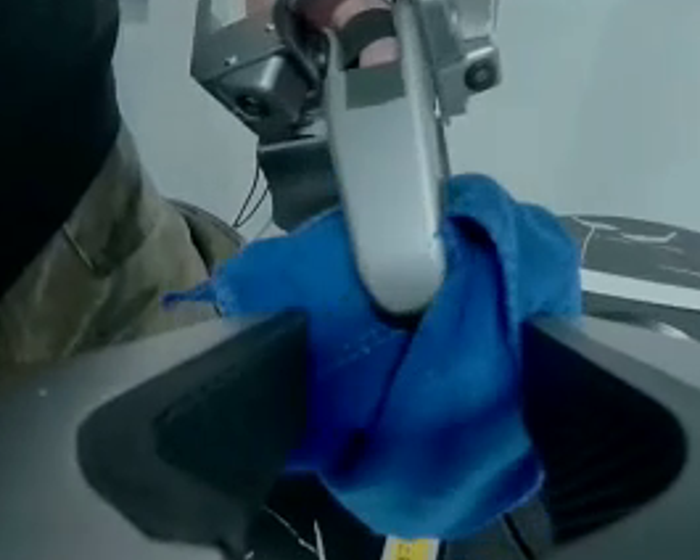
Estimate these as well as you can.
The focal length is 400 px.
point-to-point distance the cloth at x=439, y=371–the point at x=466, y=56 (cm)	13.5
estimated 3D distance, the point at x=614, y=305 to the point at x=315, y=450 (cm)	24.2
the point at x=627, y=254 or the point at x=336, y=394 farther away	point at x=627, y=254
